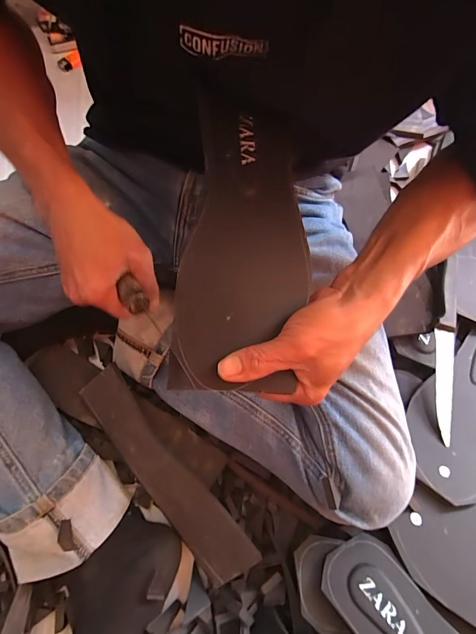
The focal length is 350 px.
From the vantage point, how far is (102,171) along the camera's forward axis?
1.284 feet

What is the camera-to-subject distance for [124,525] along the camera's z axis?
37.0 centimetres

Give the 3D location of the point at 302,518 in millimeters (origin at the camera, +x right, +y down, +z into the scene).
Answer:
(71, 224, 385)

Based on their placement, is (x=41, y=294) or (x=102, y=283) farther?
(x=41, y=294)

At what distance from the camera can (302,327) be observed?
0.24 metres

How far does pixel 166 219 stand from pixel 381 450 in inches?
12.47

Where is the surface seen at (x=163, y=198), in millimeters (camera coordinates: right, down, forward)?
(-80, -126, 371)

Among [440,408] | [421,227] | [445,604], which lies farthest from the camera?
[440,408]

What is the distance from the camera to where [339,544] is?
1.169 feet

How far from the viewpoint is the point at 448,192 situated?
271 millimetres

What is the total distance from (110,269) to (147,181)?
13.9cm

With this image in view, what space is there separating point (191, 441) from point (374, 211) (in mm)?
412

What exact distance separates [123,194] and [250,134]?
0.17m

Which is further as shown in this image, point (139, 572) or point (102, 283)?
point (139, 572)

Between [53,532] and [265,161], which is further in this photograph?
[53,532]

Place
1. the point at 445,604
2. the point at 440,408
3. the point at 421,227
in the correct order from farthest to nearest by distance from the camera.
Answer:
the point at 440,408, the point at 445,604, the point at 421,227

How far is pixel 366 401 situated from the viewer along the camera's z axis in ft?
1.08

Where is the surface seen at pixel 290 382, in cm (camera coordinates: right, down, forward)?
(3.8, 4.8, 25.2)

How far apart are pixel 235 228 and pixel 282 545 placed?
0.34m

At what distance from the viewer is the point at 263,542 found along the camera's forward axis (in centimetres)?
38.3

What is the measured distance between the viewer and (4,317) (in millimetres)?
369

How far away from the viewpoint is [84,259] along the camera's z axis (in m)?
0.28

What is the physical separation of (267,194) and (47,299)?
0.27 meters
